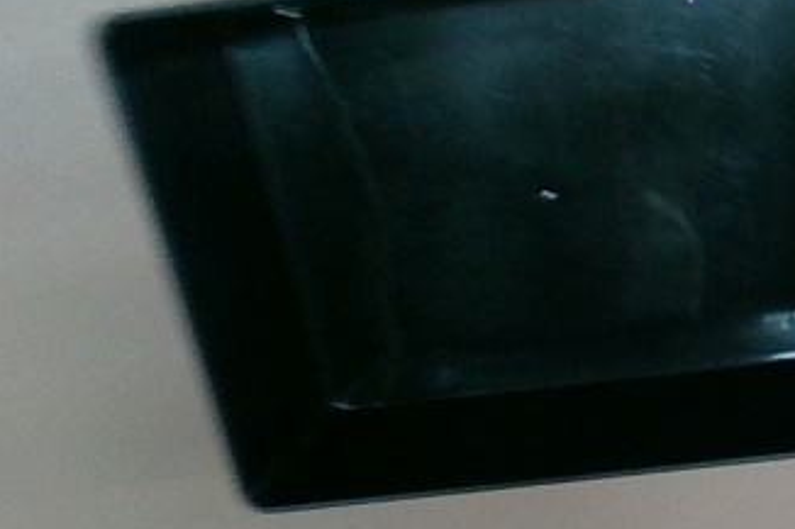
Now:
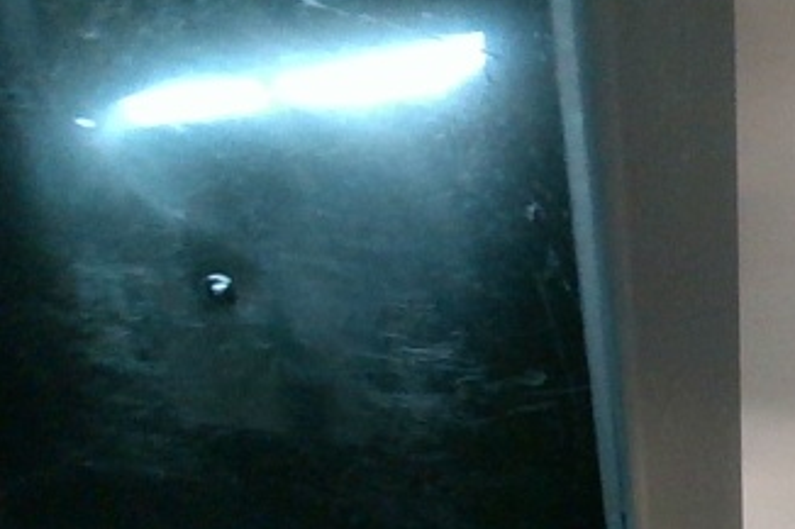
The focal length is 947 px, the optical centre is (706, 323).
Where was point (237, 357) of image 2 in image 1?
out of view
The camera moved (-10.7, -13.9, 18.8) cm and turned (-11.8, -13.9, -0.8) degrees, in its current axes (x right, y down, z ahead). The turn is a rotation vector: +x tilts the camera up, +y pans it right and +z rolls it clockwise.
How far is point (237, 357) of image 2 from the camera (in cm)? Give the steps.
Match in image 1: out of view, so can't triangulate
Estimated depth: about 26.8 cm
